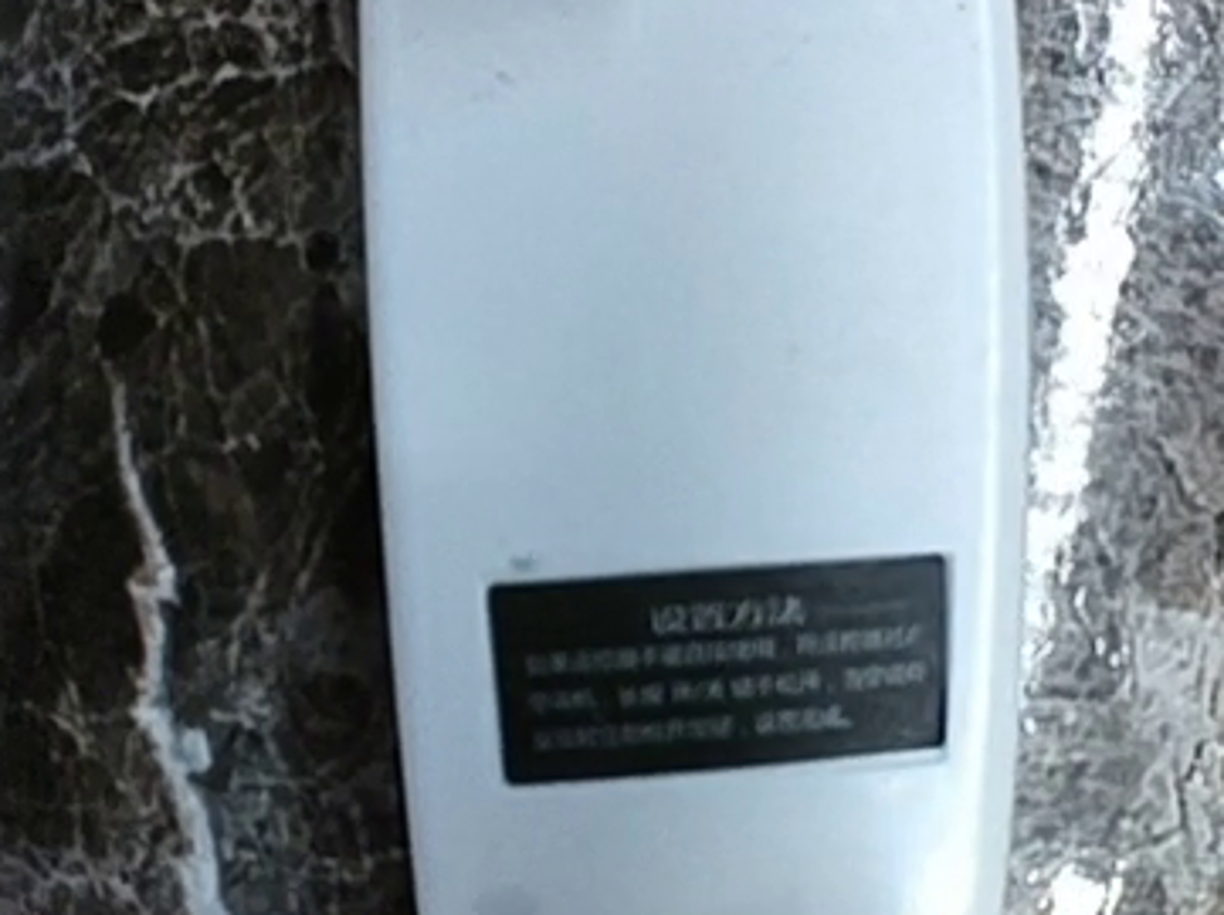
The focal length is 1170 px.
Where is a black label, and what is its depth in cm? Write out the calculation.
Position in the image: (764, 665)
Edge pixels: (499, 686), (945, 650)
Size in the image = √((945 - 499)² + (686 - 650)²) = 447 px
Real size ≈ 3.6 cm
Depth = focal length · real size / size in the image = 1170 · 3.6 / 447 = 9.4 cm
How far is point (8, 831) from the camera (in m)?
0.112
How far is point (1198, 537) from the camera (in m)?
0.110
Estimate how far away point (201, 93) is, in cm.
10.0
